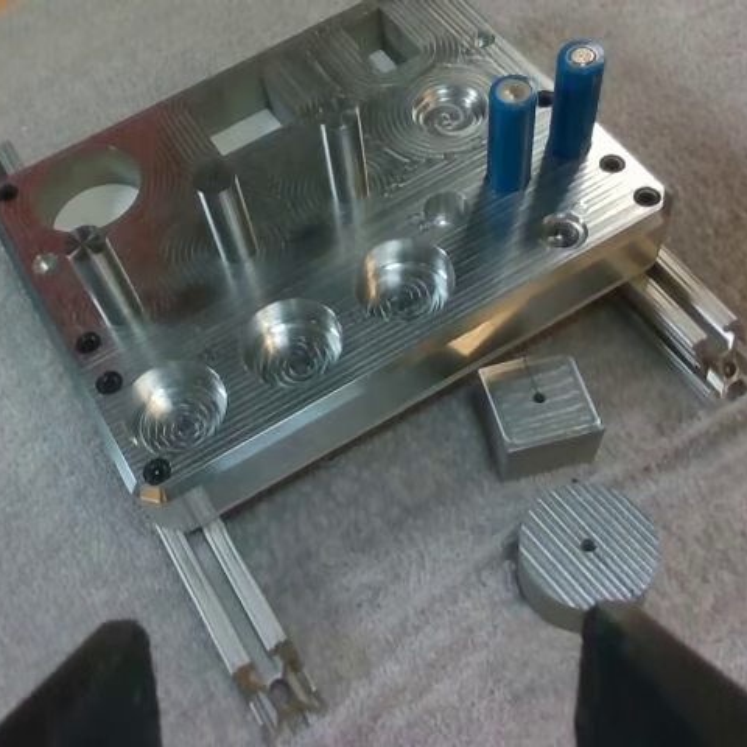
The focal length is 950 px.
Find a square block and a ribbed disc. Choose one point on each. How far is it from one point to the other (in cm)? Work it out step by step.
Square block: pixel (540, 413), depth ≈ 37.4 cm
Ribbed disc: pixel (585, 545), depth ≈ 34.7 cm
Gap across the image ≈ 4.9 cm
Depth gap = 37.4 − 34.7 = 2.7 cm
Straight-line distance = √(gap across the image² + depth gap²) = √(4.9² + 2.7²) = 5.6 cm
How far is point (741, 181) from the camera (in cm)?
45.4
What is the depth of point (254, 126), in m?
0.46
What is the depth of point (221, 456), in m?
0.35
